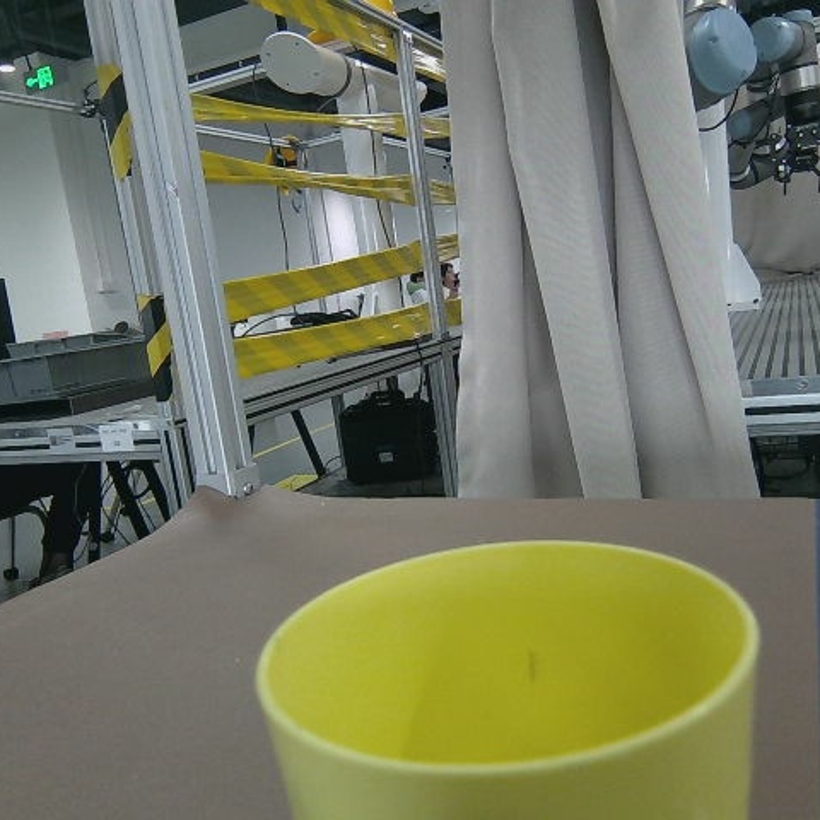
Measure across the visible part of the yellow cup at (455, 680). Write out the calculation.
True size ≈ 7.2 cm
Opposite edges: (257, 680), (752, 680)
Size in the image = 752 - 257 = 495 px
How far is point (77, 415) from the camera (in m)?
1.60
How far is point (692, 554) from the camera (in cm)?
37.0
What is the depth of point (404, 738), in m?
0.14
